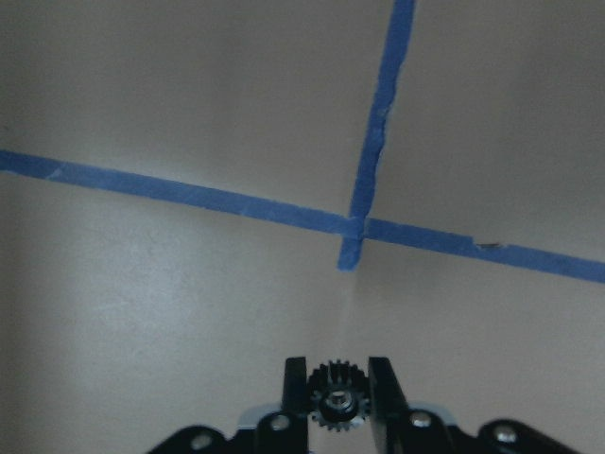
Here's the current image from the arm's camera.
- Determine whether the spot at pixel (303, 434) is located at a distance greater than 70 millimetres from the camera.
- yes
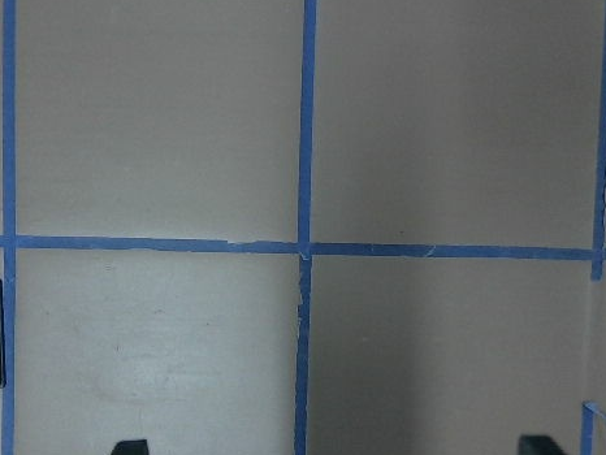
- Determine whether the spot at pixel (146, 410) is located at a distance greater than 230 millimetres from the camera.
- yes
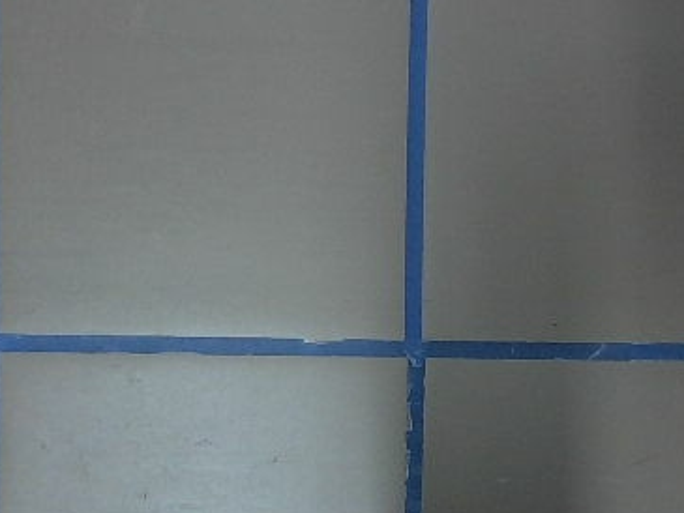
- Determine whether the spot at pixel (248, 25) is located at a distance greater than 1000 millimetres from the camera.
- no
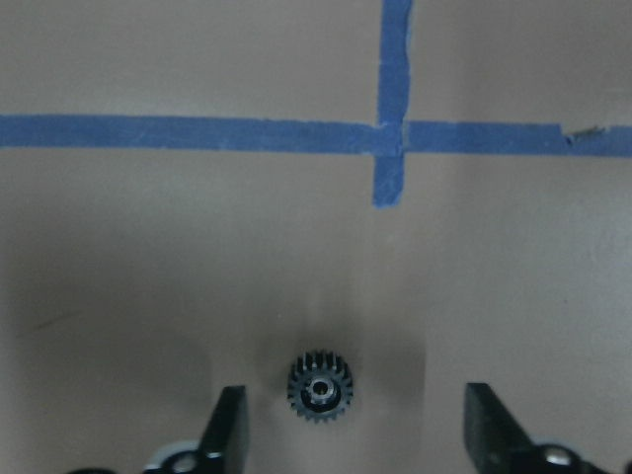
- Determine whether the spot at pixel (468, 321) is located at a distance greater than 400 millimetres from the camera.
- no
